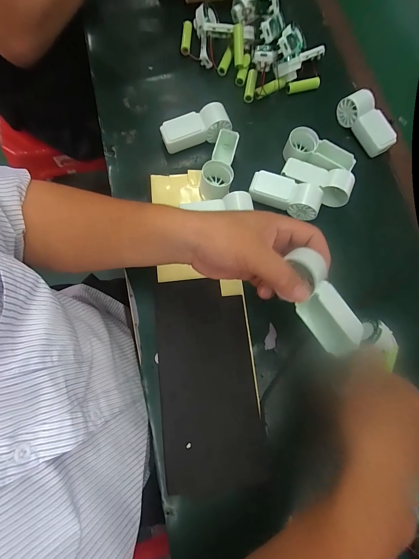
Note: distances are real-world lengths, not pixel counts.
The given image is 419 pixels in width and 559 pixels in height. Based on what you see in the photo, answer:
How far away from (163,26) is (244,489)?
0.673m

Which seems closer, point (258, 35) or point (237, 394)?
point (237, 394)

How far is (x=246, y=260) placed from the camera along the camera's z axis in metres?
0.225

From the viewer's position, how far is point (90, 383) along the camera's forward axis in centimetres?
27.5

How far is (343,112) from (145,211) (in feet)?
1.136

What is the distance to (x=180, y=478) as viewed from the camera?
0.956 ft

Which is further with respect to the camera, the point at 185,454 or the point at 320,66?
the point at 320,66

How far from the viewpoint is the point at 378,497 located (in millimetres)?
202

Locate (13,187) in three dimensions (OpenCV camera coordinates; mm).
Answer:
(-183, -86, 262)

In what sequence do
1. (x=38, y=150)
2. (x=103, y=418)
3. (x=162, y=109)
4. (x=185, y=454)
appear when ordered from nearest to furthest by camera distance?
(x=103, y=418), (x=185, y=454), (x=162, y=109), (x=38, y=150)

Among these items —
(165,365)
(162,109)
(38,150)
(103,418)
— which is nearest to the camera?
(103,418)

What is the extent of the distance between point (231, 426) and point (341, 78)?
1.762 feet

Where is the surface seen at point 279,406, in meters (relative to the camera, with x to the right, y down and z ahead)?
(0.078, 0.142, 0.315)

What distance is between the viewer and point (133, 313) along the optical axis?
0.338 metres

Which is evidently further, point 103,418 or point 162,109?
point 162,109

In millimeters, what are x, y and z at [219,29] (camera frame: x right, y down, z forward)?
(15, -362, 407)

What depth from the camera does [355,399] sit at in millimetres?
268

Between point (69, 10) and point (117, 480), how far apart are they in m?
0.547

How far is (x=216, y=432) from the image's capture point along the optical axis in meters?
0.311

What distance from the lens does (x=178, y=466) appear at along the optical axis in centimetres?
29.6

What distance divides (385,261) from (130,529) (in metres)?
0.421

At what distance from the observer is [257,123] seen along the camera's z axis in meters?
0.431

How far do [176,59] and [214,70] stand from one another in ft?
0.239
